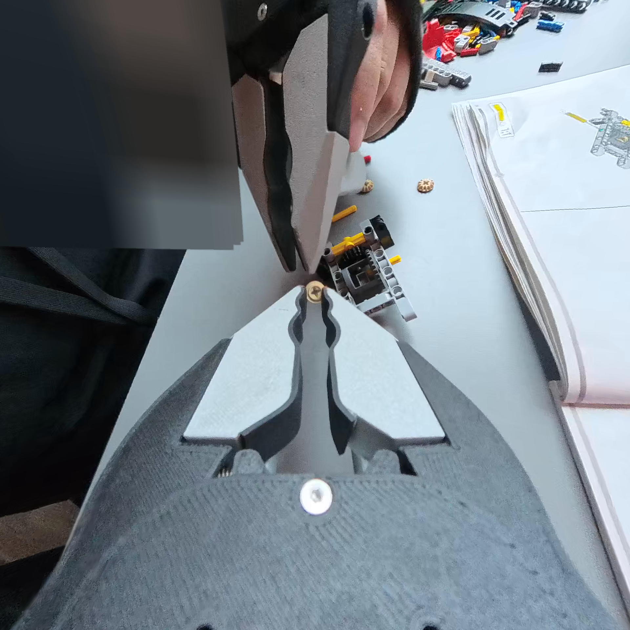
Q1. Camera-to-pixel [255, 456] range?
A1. 59 mm

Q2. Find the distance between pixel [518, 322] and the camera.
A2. 157 mm

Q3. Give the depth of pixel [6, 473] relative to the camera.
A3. 171 mm

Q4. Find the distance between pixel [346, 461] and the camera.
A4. 148 mm

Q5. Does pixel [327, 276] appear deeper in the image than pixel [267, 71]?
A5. yes

